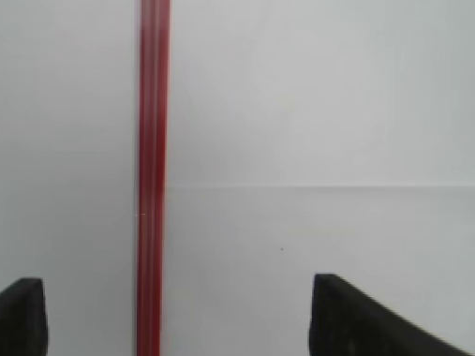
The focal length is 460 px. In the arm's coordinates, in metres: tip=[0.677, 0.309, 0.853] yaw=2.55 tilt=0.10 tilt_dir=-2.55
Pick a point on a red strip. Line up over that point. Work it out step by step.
Red strip: pixel (150, 225)
Going straight down, the gripper lands at: (170, 221)
Error right in the picture ≈ -0.009 m
Error up in the picture ≈ -0.001 m
Picture right, in the arm's axes = (cos(yaw), sin(yaw)) = (cos(2.55), sin(2.55)) = (-0.830, 0.558)
Picture up, in the arm's axes = (-sin(yaw), cos(yaw)) = (-0.558, -0.830)
Move = error right × picture right + error up × picture up = -0.009 × (-0.830, 0.558) + (-0.001) × (-0.558, -0.830) = (0.008, -0.004) m
Target = tip + move = (0.677, 0.309) + (0.008, -0.004) = (0.685, 0.305) m
Distance to move = √(0.008² + (-0.004)²) = 0.009 m
Lined up to begin with (within 0.02 m)? 0.009 < 0.02, so yes
